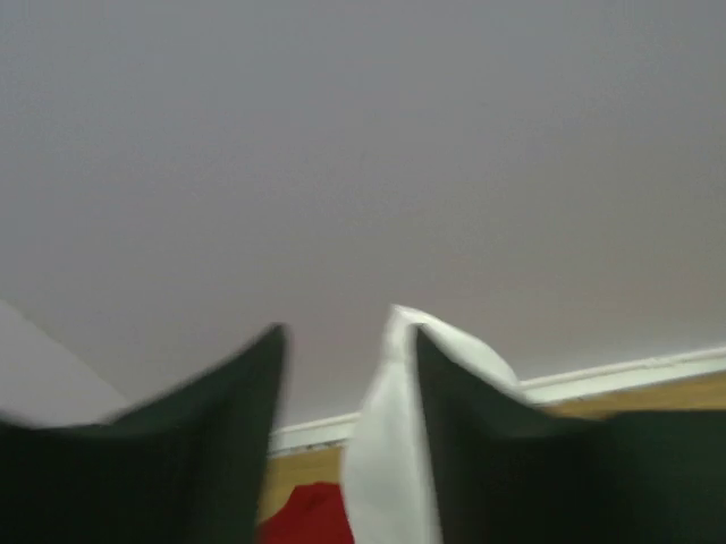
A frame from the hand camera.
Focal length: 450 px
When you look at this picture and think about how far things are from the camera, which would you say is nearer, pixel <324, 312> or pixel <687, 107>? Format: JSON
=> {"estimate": "pixel <687, 107>"}
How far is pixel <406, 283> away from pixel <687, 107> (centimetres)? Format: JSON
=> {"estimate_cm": 25.1}
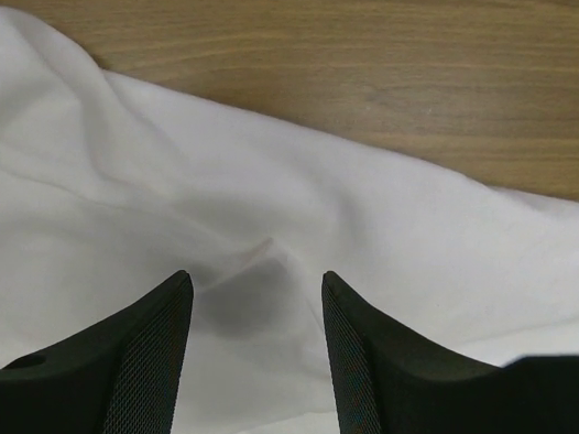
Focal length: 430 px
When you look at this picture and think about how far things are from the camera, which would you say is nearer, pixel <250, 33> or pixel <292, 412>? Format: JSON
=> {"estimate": "pixel <250, 33>"}
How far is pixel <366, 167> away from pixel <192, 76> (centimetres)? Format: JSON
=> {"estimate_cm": 7.9}
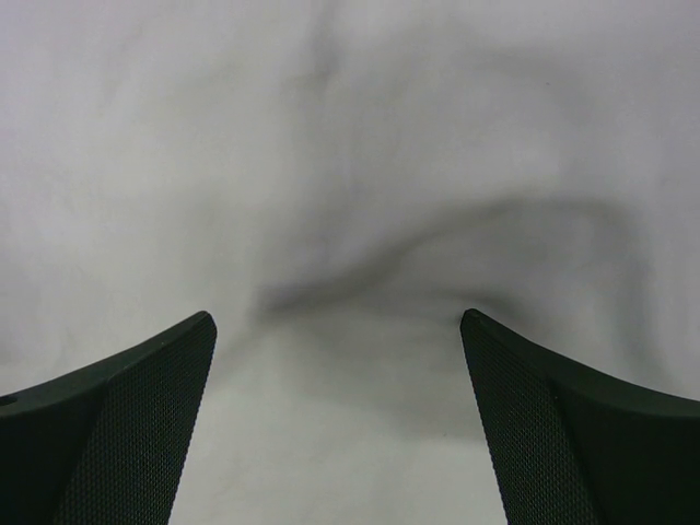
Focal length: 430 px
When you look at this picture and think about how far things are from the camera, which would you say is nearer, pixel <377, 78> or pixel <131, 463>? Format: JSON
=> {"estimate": "pixel <131, 463>"}
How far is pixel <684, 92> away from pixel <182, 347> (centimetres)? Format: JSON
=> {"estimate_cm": 15.1}
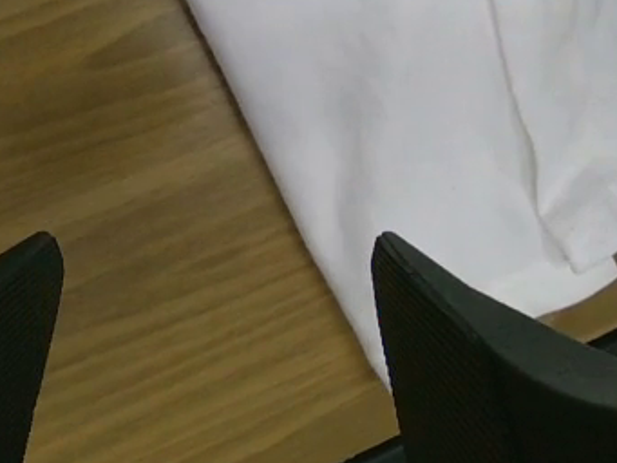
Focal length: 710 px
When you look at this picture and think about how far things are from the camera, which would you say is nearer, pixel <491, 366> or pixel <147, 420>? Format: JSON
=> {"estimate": "pixel <491, 366>"}
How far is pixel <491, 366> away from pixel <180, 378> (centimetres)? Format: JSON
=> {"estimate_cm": 16.9}
